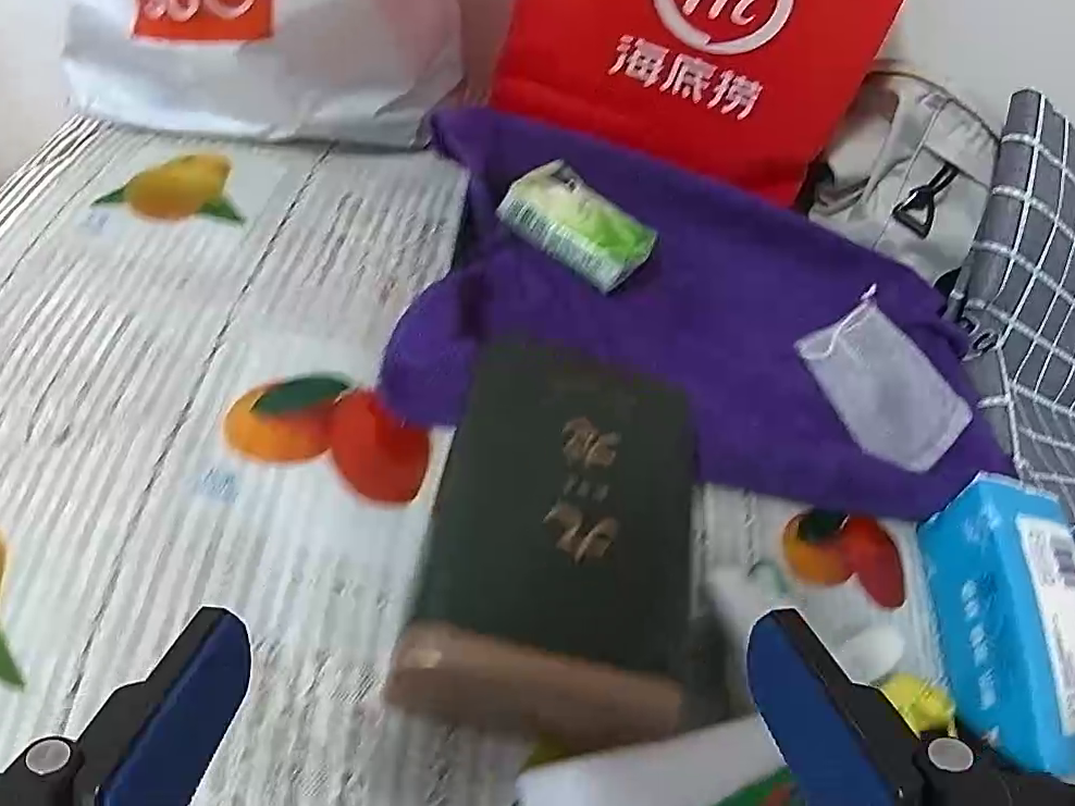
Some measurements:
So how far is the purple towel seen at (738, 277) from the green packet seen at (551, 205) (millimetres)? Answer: They're about 138 mm apart.
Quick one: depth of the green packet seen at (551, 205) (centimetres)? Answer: Maybe 33 cm.
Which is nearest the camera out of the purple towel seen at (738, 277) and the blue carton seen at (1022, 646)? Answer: The nearer one is the blue carton.
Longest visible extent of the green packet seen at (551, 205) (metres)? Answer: That's around 0.08 m.
